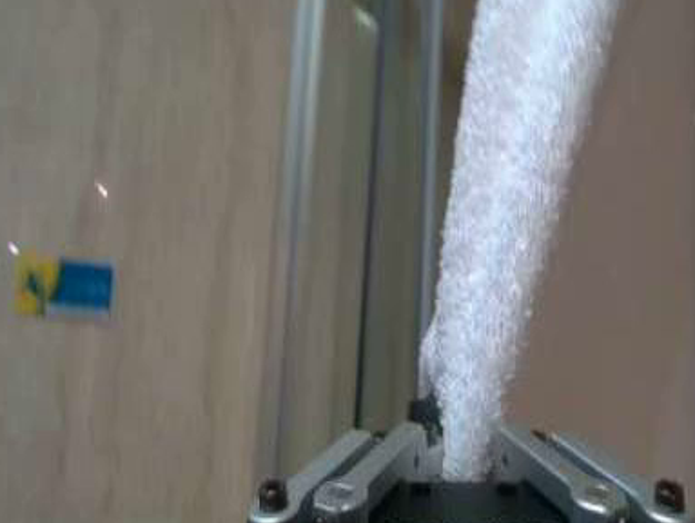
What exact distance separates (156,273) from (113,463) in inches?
8.08

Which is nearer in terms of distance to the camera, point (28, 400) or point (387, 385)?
point (387, 385)

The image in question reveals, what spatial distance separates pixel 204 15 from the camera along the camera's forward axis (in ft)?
3.13

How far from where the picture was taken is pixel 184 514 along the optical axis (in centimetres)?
88.9

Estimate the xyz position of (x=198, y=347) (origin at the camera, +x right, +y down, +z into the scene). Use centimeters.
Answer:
(-21.6, 9.4, 91.7)

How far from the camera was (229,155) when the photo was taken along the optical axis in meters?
0.95

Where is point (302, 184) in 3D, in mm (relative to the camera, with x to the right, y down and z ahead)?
(-67, -93, 945)

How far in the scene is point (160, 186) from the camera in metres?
0.92

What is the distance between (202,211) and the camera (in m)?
0.94

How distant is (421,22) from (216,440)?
0.56 metres

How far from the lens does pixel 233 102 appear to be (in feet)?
3.15

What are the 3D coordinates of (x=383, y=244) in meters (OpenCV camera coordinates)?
(0.039, -0.014, 0.598)

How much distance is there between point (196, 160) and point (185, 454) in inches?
12.91

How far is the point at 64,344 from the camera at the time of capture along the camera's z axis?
2.856ft

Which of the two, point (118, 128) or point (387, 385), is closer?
point (387, 385)

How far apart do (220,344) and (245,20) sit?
0.39 m

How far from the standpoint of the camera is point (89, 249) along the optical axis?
2.918 feet

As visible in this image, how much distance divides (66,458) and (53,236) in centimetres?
22.8

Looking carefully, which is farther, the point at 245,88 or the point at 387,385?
the point at 245,88

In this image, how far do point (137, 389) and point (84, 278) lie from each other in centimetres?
13.8

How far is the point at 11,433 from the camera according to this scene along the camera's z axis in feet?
2.77
